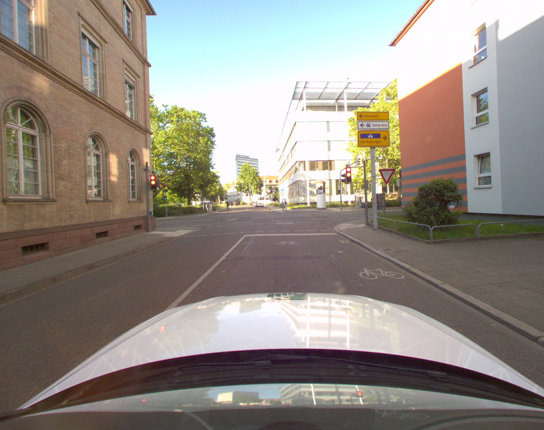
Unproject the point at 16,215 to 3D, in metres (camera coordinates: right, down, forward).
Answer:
(-6.90, 0.00, 7.01)

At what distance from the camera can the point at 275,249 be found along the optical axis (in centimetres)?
788

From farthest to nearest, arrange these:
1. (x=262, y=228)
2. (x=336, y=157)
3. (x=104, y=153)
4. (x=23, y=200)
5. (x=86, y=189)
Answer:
(x=336, y=157), (x=262, y=228), (x=104, y=153), (x=86, y=189), (x=23, y=200)

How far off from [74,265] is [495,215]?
1540 centimetres

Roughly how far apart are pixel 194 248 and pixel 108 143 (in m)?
6.58

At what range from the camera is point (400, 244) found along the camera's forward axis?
759cm

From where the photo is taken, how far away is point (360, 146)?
35.3 feet

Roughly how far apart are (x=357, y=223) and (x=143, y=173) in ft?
42.4

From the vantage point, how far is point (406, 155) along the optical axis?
623 inches

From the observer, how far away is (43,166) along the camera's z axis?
7.99 metres

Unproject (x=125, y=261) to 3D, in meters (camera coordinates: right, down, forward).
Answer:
(-4.36, 1.36, 7.68)

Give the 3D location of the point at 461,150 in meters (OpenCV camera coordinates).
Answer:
(9.36, -3.10, 11.34)

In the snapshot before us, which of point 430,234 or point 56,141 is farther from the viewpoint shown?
point 56,141

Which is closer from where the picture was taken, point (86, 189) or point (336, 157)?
point (86, 189)

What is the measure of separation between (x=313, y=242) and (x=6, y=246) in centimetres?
874

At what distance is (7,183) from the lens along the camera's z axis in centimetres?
671

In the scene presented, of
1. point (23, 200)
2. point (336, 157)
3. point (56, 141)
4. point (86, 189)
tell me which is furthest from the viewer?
point (336, 157)

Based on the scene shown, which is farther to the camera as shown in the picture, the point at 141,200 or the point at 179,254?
the point at 141,200

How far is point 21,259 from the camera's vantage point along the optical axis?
699cm

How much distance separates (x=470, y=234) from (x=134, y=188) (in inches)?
609

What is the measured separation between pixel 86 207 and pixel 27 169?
2317 millimetres

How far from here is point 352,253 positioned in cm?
713

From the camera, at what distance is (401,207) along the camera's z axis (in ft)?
37.5
